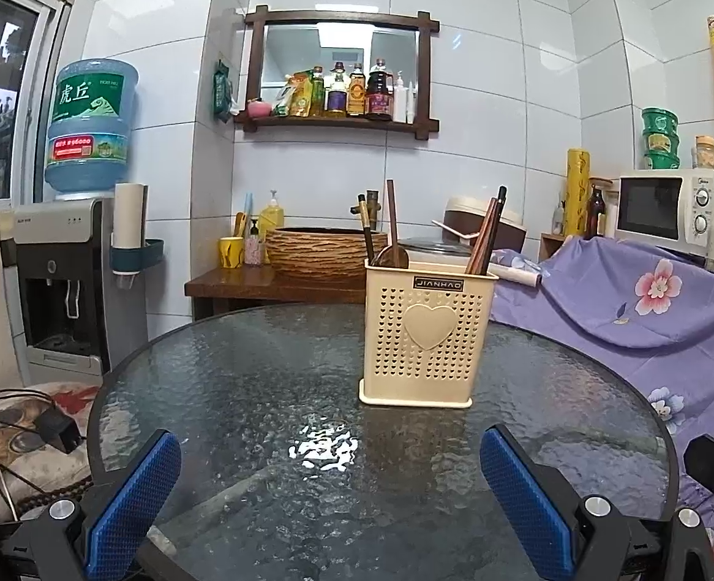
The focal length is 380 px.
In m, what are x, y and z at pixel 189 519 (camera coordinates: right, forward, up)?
(-0.120, 0.216, -0.164)

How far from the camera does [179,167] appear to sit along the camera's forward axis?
99.0 centimetres

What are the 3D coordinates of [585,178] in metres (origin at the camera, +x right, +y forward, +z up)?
(0.902, 1.239, 0.454)

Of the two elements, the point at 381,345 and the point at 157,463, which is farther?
the point at 381,345

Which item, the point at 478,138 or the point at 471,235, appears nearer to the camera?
the point at 471,235

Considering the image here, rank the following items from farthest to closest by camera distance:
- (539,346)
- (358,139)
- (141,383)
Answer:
(358,139)
(539,346)
(141,383)

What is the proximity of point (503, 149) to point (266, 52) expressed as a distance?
104.2cm

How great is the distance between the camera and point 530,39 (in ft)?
4.212

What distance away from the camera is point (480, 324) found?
39.2cm

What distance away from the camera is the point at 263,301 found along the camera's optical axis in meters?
1.050

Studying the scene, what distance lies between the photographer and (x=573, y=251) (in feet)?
3.870

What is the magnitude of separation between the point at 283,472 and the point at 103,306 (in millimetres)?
801

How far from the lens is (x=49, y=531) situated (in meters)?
0.048

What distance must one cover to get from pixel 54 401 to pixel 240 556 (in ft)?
1.743

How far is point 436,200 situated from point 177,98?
1.005 metres

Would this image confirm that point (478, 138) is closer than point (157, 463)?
No

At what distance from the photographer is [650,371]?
2.170 ft

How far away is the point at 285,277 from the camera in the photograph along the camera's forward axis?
1.127 metres

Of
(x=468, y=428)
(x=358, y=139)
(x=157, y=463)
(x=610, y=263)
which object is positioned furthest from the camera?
(x=358, y=139)

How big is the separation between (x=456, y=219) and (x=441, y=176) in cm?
26.5

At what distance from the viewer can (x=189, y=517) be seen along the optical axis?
0.218 metres

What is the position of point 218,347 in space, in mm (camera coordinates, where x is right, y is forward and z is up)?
(-212, 548, -86)

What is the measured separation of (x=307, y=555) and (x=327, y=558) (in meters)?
0.014
